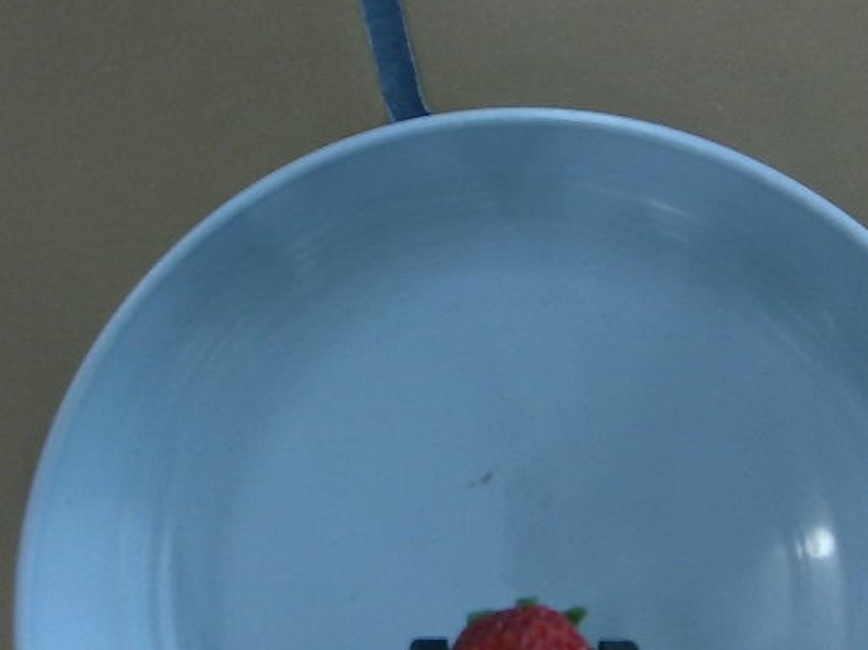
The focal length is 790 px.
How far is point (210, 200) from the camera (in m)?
0.186
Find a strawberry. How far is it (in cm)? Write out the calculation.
Position in the image: (529, 637)
Edge pixels: (459, 635), (580, 635)
Size in pixels = 580 − 459 = 121 px
Real size ≈ 2.1 cm
Depth = focal length × real size ÷ size in pixels = 790 × 2.1 ÷ 121 = 13.7 cm
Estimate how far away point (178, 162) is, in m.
0.187
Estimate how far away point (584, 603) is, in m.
0.166
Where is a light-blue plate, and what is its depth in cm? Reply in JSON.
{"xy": [486, 357], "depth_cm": 17.1}
